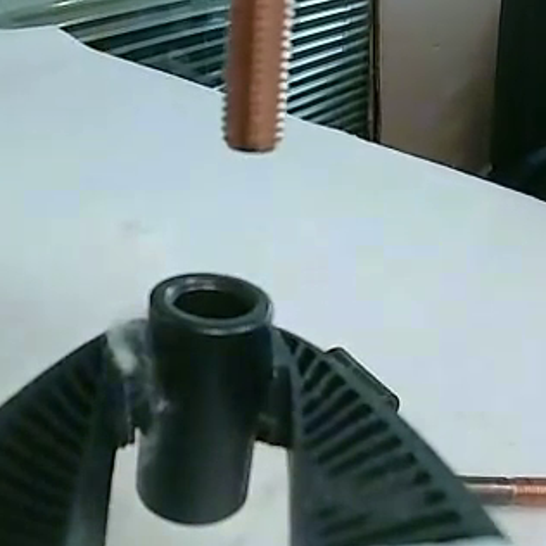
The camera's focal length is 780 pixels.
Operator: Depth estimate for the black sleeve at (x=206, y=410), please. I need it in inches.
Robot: Close to 4.5 inches.
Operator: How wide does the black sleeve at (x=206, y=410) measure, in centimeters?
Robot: I'd estimate 2.0 centimeters.
